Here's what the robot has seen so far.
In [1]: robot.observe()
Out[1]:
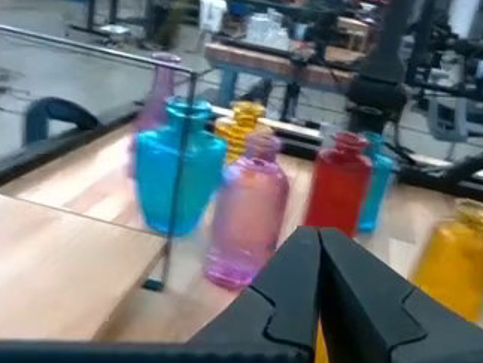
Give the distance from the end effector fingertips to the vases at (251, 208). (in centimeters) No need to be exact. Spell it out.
Twenty-nine centimetres.
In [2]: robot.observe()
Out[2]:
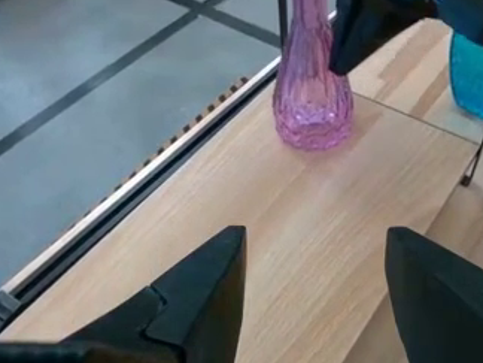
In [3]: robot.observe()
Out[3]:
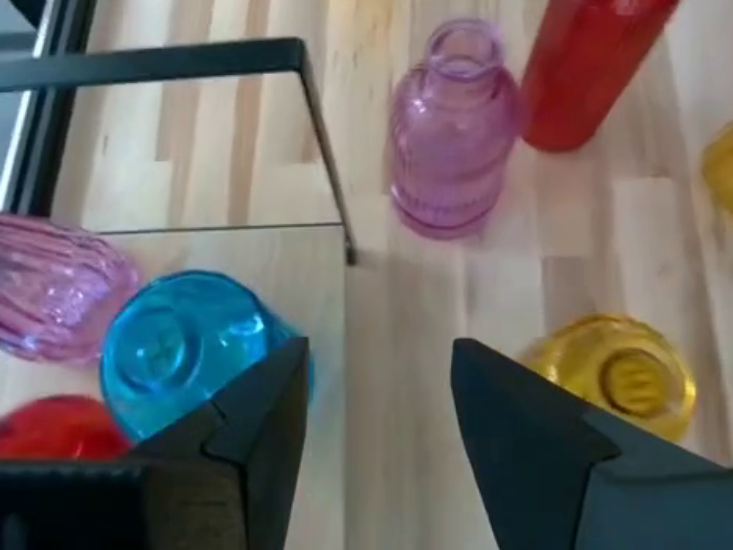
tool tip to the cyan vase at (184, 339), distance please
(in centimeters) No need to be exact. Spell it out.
Seven centimetres.
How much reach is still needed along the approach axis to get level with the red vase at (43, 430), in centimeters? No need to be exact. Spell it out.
Seven centimetres.
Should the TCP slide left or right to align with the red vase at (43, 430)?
Left.
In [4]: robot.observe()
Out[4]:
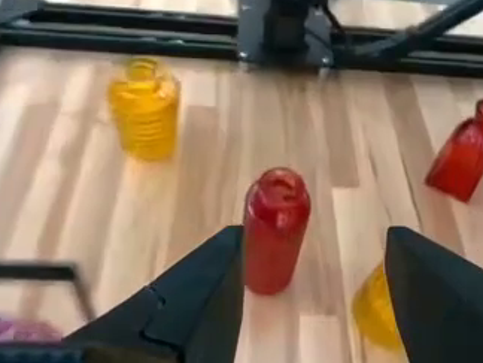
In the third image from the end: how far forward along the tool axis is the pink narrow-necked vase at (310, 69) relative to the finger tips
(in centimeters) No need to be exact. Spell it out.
Twenty-nine centimetres.
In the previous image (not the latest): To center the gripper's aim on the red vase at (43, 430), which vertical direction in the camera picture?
Down.
